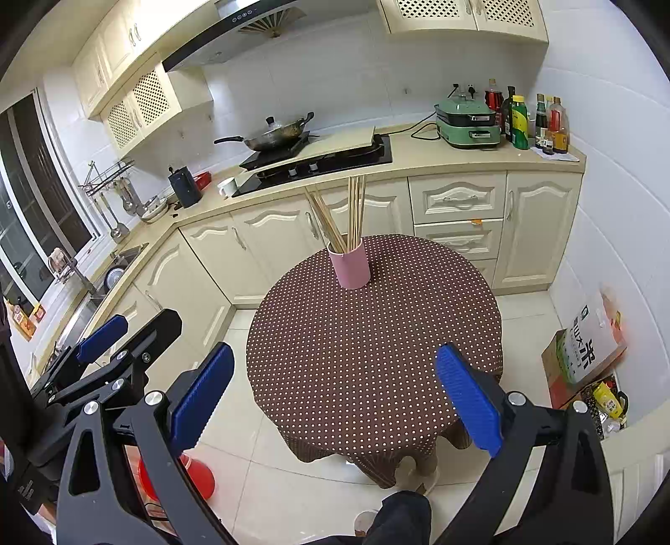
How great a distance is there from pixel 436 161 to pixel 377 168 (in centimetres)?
22.5

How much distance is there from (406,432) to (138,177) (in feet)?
6.972

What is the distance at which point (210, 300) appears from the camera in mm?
1469

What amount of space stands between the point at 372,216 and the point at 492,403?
1.000 m

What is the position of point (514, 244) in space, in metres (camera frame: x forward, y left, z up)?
(0.964, -0.823, 0.132)

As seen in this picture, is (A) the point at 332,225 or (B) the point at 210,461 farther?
(B) the point at 210,461

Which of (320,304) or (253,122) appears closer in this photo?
(320,304)

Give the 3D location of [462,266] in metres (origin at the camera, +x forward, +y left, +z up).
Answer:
(0.561, -0.306, 0.015)

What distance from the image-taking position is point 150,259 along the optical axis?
1.045 meters

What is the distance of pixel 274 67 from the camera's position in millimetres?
1055

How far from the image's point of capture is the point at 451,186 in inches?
33.89

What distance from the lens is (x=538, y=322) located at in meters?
1.022

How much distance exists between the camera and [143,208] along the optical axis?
4.662ft

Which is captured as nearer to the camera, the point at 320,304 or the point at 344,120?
the point at 320,304

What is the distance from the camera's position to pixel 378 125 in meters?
1.238

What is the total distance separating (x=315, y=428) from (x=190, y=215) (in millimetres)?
1230

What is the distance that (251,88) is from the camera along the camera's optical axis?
1154mm

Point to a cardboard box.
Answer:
(586,356)
